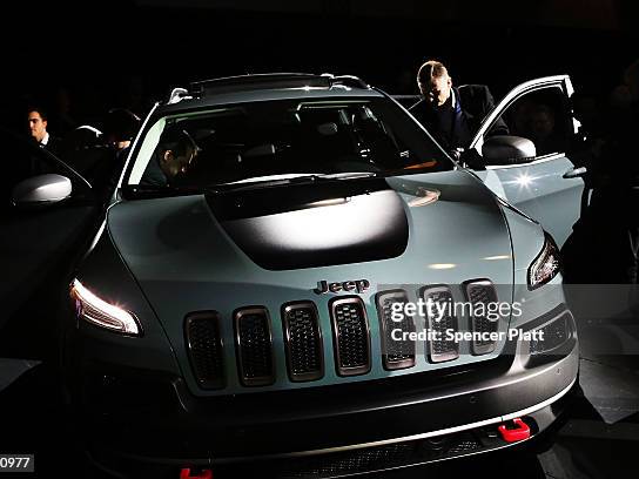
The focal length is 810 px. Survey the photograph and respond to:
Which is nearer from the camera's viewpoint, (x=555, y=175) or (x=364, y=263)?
(x=364, y=263)

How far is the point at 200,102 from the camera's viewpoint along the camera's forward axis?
4.13 m

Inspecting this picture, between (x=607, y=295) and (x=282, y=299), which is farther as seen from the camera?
(x=607, y=295)

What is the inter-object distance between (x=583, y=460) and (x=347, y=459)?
1.28 meters

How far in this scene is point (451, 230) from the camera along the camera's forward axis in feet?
9.40

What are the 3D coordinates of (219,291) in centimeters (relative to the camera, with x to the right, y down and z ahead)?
(-32, 17, 257)

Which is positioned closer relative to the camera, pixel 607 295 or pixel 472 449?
pixel 472 449

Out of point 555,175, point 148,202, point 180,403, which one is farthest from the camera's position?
point 555,175

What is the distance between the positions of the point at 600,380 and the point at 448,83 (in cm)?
232

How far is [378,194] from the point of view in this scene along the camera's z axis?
3207mm

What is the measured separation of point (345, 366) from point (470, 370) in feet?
1.36

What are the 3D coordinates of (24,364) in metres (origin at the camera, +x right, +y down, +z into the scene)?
(-1.74, 0.74, 4.75)

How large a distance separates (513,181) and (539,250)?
170 cm

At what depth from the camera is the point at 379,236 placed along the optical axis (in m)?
2.81

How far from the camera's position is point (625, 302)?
523 centimetres

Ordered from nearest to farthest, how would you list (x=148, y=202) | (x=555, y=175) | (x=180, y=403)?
(x=180, y=403) < (x=148, y=202) < (x=555, y=175)

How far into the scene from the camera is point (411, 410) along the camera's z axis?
2473 millimetres

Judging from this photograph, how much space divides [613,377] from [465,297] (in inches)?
77.8

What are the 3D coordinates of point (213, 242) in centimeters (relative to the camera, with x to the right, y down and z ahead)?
(-37, 1, 284)

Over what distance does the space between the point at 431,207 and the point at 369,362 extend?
0.78 metres

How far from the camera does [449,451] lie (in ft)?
8.34

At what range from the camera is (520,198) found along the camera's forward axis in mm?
4483

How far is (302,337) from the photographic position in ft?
8.27
